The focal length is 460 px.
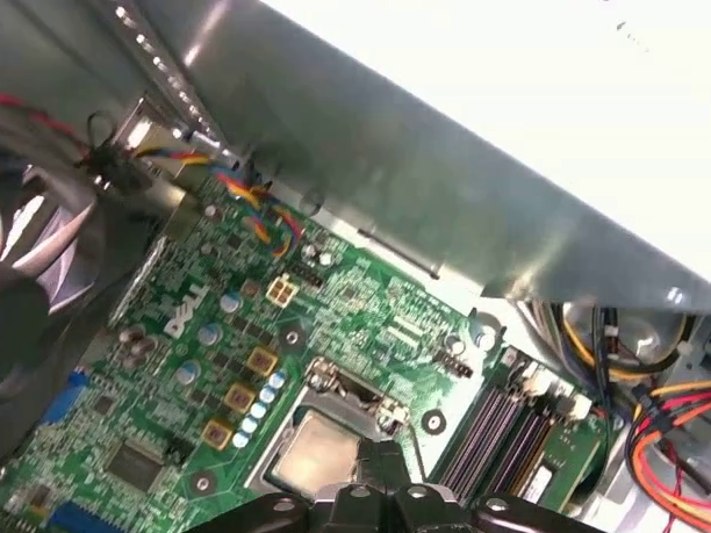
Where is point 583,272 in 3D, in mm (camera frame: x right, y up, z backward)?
(50, -1, -99)

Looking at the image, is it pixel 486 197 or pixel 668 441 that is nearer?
pixel 486 197

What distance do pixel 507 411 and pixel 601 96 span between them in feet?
0.548

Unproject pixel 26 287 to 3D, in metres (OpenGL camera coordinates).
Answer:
(-0.078, -0.005, -0.108)

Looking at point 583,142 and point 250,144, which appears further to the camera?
point 250,144

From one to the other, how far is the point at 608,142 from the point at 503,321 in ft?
0.531

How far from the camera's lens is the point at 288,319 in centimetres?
20.8

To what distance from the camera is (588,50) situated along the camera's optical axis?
71 millimetres

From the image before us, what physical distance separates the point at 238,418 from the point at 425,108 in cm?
17.1

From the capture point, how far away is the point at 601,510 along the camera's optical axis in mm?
222

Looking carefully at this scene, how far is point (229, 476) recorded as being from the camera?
20.2 centimetres

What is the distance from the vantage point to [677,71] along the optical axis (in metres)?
0.071

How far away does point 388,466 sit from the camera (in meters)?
0.133

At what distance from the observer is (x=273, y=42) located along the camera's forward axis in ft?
0.265

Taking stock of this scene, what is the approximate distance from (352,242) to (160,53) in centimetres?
11.5

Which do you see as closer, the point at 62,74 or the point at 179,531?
the point at 62,74

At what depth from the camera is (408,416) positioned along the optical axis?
0.207m
